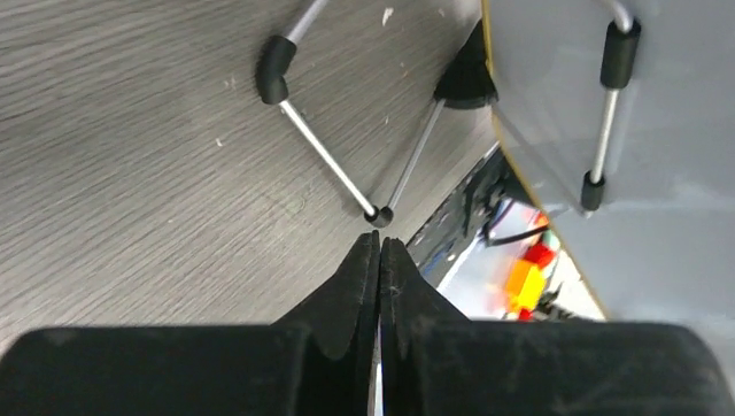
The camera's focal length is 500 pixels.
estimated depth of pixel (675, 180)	8 in
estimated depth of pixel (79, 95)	5 in
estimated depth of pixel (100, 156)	6 in
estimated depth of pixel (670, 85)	7 in
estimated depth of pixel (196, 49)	6 in
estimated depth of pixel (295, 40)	8 in
